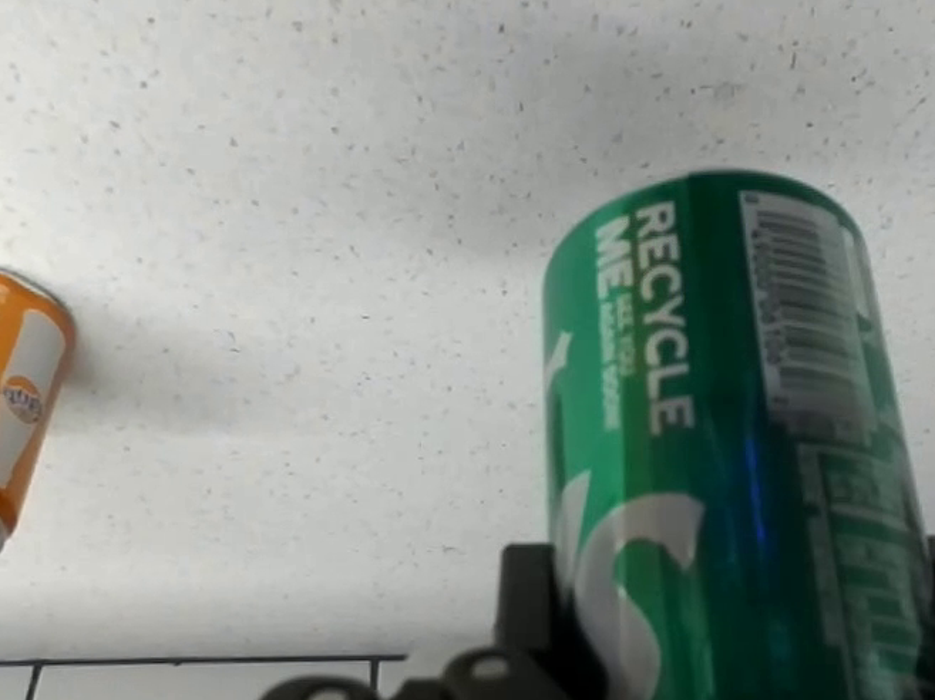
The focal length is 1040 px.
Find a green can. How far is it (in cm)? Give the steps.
Location: (735, 515)
Edge pixels: (552, 539), (910, 481)
Span in pixels = sqrt((910 - 552)^2 + (539 - 481)^2) = 363 px
True span ≈ 5.2 cm
Distance from the camera = focal length * true span / span in pixels = 1040 * 5.2 / 363 = 14.9 cm
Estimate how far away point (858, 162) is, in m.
0.384
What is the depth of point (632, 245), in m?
0.162
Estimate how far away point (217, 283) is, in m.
0.411
